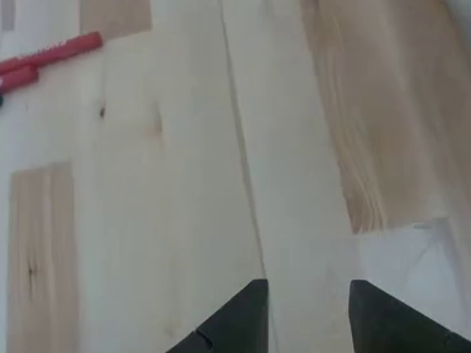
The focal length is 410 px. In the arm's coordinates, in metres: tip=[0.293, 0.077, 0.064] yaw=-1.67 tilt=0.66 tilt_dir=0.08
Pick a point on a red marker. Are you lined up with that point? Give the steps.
Red marker: pixel (76, 46)
Where the gripper would land, going straight down: (317, 316)
Offset right in the image ≈ -0.139 m
Offset up in the image ≈ 0.159 m
Image right, in the arm's axes = (cos(yaw), sin(yaw)) = (cos(-1.67), sin(-1.67)) = (-0.099, -0.995)
Image up, in the arm's axes = (-sin(yaw), cos(yaw)) = (0.995, -0.099)
Move = offset right * image right + offset up * image up = -0.139 * (-0.099, -0.995) + 0.159 * (0.995, -0.099) = (0.172, 0.123) m
New position = tip + move = (0.293, 0.077) + (0.172, 0.123) = (0.465, 0.200) m
Distance to move = sqrt(0.172^2 + 0.123^2) = 0.211 m
Lined up (within 0.02 m)? 0.211 >= 0.02, so no
